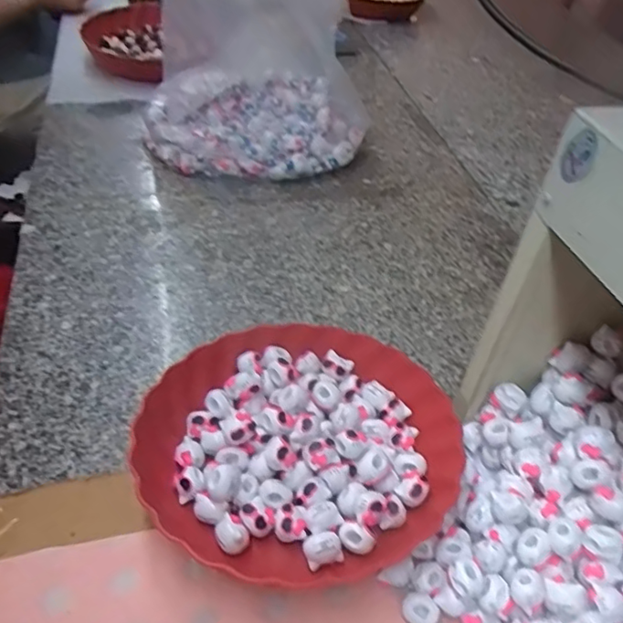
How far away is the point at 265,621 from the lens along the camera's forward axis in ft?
1.211

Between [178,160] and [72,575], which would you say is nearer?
[72,575]

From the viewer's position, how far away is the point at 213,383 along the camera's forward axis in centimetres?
49.0

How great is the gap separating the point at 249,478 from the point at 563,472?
225mm

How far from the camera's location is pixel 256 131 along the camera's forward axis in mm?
803

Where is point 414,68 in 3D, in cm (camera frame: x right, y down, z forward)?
(19.5, -45.4, 113.5)

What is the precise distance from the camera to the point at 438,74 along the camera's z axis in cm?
112.9

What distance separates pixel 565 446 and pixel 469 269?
321 mm

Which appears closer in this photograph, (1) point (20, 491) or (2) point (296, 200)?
(1) point (20, 491)

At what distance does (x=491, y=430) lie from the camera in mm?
442

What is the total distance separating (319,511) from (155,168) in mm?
574

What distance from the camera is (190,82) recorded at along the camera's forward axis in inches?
31.81

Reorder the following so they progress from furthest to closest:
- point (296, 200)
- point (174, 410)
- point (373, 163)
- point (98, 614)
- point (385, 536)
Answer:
point (373, 163) → point (296, 200) → point (174, 410) → point (385, 536) → point (98, 614)

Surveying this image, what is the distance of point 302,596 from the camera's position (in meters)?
0.385

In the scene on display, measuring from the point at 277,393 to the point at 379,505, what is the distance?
0.146 meters

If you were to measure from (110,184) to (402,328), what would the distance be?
0.428m

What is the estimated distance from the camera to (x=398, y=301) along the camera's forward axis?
63.9cm

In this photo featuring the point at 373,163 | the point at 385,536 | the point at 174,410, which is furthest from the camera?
the point at 373,163

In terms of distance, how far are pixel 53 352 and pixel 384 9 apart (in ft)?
3.567

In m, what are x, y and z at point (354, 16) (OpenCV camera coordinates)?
(0.091, -0.605, 1.259)

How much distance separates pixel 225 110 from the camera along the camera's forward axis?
0.809 m

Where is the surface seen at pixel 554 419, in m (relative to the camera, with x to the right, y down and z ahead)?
(0.179, 0.079, 0.416)

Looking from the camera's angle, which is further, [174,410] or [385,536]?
[174,410]
